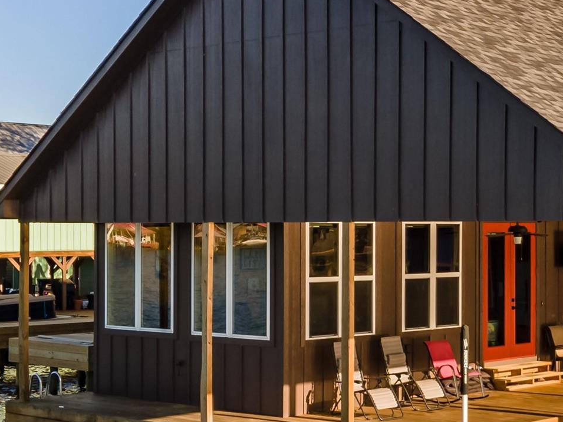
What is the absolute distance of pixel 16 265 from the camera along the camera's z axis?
47.7 m

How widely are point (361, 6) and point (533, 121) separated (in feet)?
9.42

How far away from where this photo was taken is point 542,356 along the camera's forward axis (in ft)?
59.3

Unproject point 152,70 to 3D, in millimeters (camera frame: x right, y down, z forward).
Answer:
(-1631, -1812, 15935)

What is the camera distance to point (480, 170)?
11.8m

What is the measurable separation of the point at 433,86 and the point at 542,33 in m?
2.87

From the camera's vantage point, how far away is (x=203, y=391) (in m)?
14.4

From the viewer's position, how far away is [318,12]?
542 inches

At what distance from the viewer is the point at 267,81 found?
1433cm

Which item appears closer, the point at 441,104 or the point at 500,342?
the point at 441,104

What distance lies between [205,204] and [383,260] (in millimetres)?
2500

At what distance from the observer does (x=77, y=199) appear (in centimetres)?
1688

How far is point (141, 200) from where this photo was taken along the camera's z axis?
632 inches

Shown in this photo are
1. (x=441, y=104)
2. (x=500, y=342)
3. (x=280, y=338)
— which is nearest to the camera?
(x=441, y=104)

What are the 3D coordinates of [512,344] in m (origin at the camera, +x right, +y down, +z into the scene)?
(3.47, 2.01, 17.81)

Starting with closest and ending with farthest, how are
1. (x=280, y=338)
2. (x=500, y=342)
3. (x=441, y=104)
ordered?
(x=441, y=104) → (x=280, y=338) → (x=500, y=342)

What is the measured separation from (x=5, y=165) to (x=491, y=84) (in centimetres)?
3746

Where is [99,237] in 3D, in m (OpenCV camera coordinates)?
(-2.57, 0.39, 17.81)

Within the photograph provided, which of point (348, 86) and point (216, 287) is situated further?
point (216, 287)

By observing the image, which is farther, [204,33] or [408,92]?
[204,33]

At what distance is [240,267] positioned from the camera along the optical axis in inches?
618

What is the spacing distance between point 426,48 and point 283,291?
389 centimetres

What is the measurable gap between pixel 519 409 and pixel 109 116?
21.8 feet
